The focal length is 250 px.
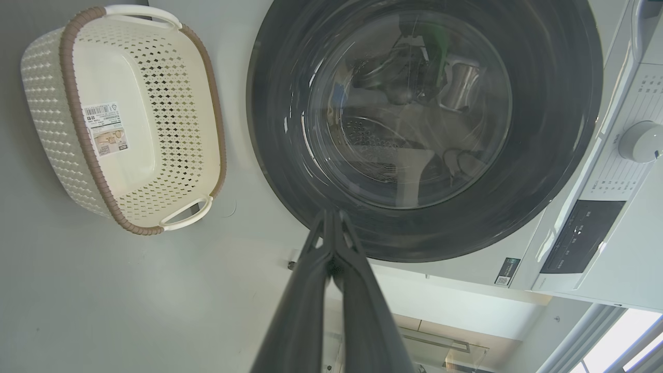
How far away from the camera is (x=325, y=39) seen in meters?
0.37

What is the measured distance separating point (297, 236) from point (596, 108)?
0.48 m

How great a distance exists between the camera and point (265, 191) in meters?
0.49

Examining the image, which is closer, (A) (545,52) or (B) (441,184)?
(A) (545,52)

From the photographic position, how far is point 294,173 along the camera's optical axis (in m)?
0.44

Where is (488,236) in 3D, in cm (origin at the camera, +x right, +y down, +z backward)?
(24.1, 8.6, -38.1)

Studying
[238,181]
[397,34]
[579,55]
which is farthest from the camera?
[238,181]

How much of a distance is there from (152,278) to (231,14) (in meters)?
0.55

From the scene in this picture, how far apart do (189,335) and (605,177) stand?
92.6 cm

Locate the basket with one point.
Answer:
(171, 77)

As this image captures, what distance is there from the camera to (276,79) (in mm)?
382

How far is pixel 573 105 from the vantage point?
27.8cm

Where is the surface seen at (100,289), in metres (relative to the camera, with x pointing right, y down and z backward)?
(-0.407, 0.195, -0.433)

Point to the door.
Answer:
(544, 135)

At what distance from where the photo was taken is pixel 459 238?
0.40 meters

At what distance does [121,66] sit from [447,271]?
652 mm

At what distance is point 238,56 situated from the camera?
1.298ft

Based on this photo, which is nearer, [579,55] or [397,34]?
[579,55]

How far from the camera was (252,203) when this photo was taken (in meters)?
0.51
